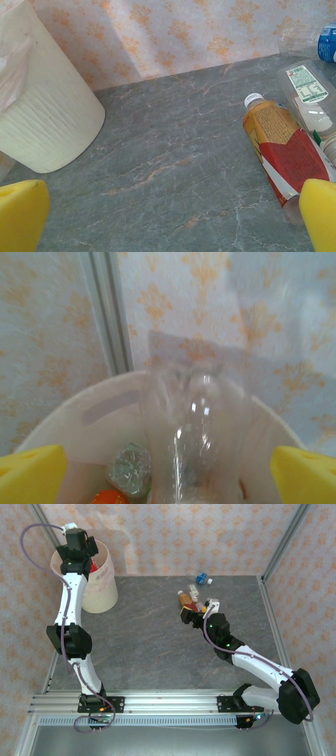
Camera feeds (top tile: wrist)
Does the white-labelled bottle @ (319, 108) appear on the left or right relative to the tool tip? Should be right.
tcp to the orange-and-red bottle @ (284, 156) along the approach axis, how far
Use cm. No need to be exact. 15 cm in the pointing direction.
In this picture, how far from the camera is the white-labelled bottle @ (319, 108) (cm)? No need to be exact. 31 cm.
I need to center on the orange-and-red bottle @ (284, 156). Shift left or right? My answer: right.
